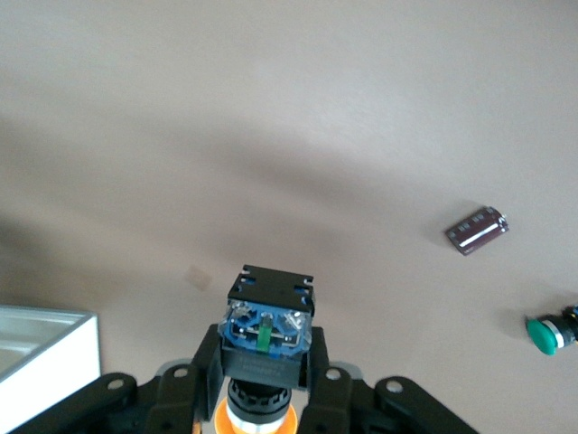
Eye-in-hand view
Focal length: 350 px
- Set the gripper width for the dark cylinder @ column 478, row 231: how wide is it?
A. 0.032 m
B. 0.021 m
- A
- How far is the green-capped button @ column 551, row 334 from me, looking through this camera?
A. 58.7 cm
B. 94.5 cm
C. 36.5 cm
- C
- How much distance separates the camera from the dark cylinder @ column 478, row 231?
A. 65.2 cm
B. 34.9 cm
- B
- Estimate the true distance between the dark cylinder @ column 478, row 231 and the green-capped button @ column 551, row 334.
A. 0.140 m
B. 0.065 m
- A
